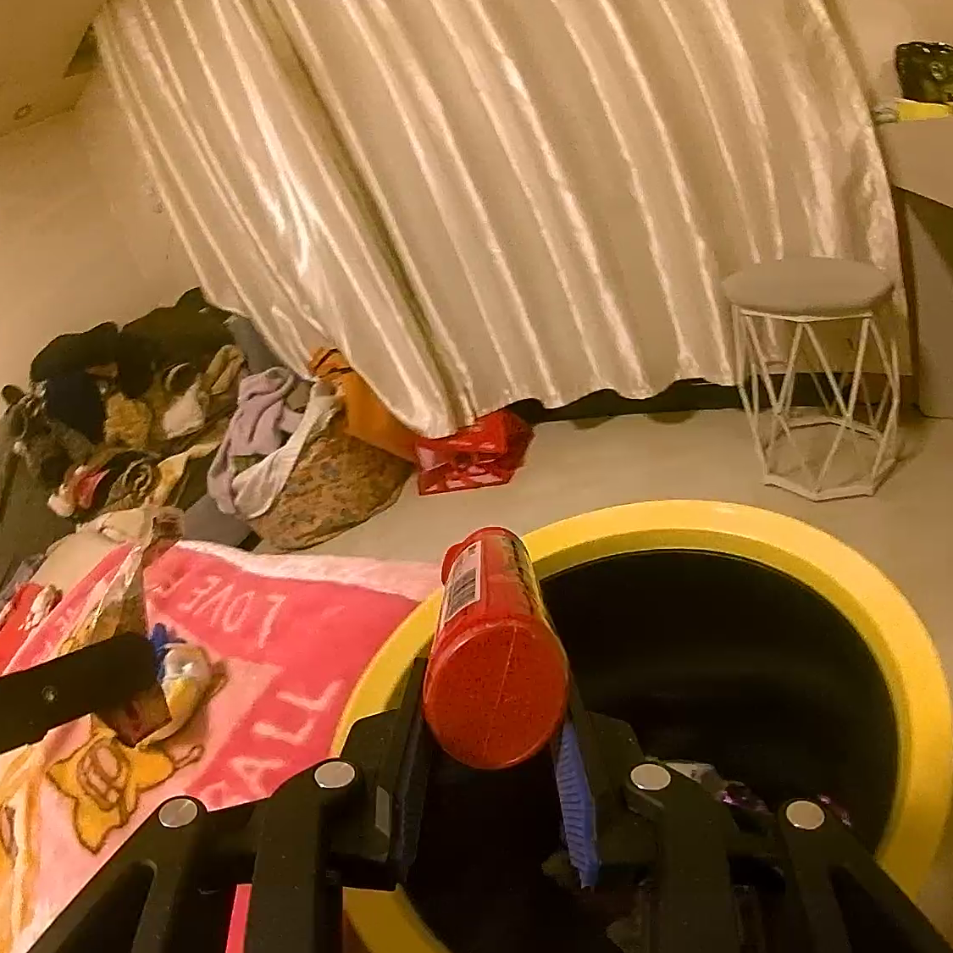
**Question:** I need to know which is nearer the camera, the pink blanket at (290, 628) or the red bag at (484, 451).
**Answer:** The pink blanket

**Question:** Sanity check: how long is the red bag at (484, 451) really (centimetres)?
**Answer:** ~34.9 centimeters

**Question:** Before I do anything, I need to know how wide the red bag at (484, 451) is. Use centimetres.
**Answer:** ~18.8 centimeters

